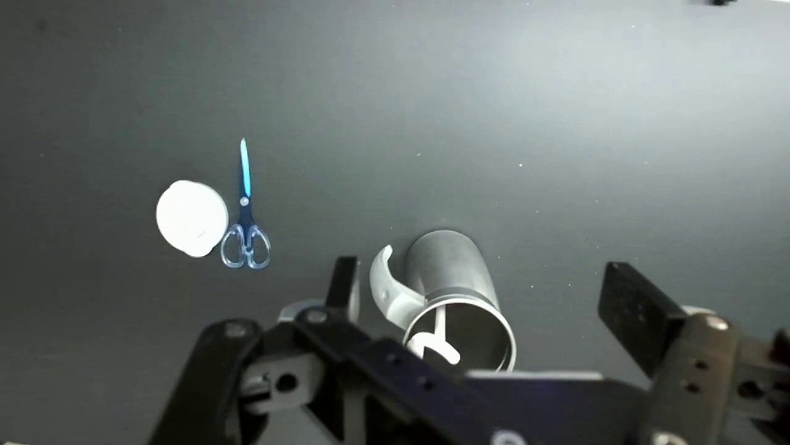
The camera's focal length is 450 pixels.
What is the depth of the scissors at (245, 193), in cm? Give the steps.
Real size: about 15.2 cm
Edge pixels: (245, 142), (245, 263)
Size in the image = 263 - 142 = 121 px
Depth = focal length * real size / size in the image = 450 * 15.2 / 121 = 56.5 cm
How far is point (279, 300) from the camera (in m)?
0.589
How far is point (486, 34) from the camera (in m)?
0.516
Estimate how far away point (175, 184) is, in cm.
55.9
